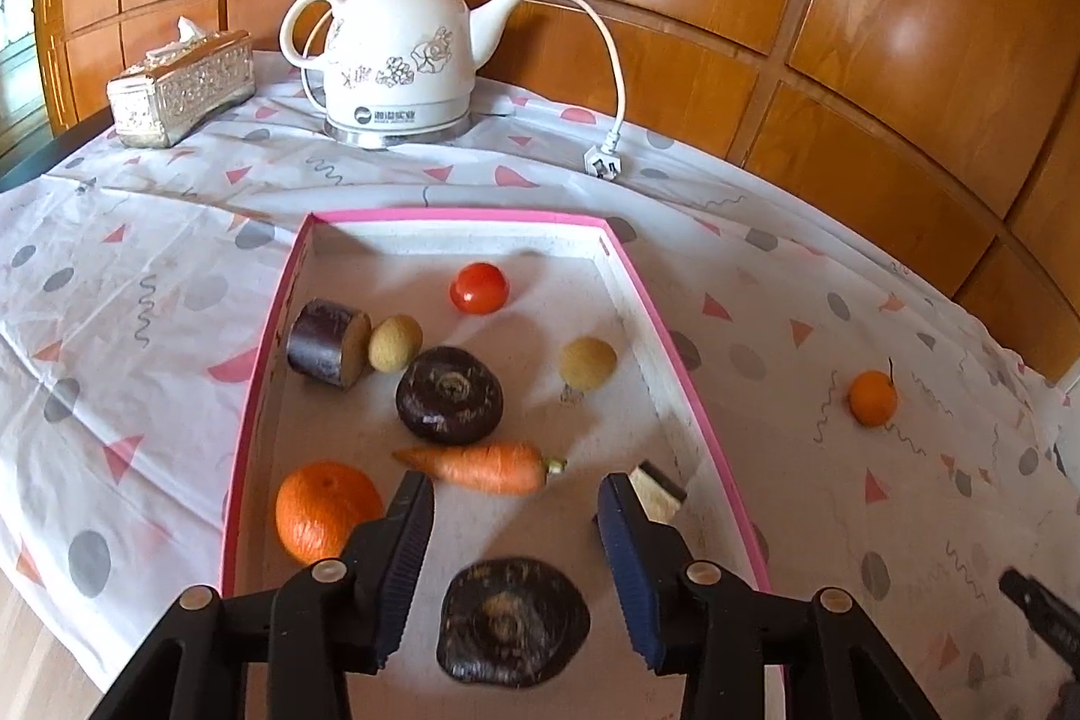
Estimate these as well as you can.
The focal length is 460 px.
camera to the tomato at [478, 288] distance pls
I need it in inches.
Approximately 8.9in
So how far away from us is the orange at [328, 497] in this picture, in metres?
Approximately 0.131m
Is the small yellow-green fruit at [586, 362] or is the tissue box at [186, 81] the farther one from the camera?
The tissue box
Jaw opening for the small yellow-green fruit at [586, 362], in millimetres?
Approximately 27mm
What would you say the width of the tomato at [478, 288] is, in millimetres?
Approximately 30mm
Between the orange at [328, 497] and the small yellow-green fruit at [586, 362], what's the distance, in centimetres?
Approximately 12.2cm
